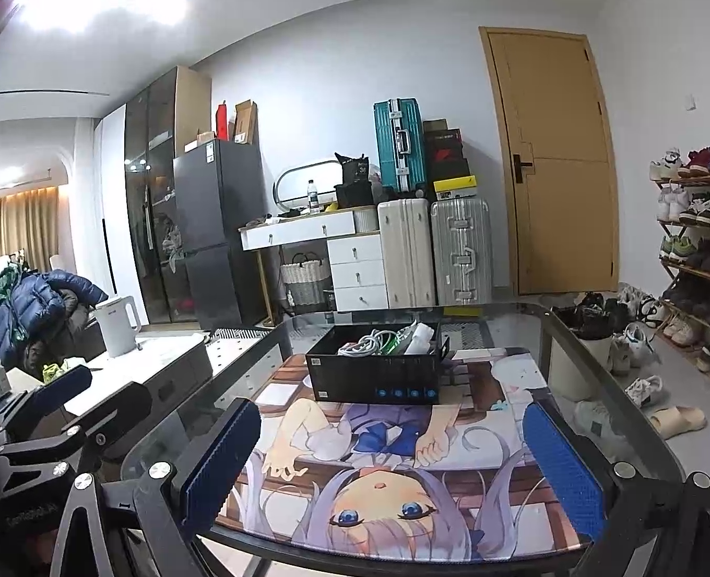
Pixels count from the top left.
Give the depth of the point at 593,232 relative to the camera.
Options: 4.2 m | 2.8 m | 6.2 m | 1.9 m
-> 1.9 m
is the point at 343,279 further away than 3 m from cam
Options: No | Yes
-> No
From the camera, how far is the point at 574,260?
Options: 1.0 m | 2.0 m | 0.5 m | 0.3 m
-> 2.0 m
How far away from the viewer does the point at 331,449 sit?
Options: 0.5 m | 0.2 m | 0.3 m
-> 0.3 m
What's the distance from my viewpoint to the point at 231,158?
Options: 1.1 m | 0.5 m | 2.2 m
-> 2.2 m
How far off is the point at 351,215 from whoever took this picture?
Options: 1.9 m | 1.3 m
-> 1.9 m
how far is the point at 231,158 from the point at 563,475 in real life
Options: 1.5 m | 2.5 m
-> 2.5 m
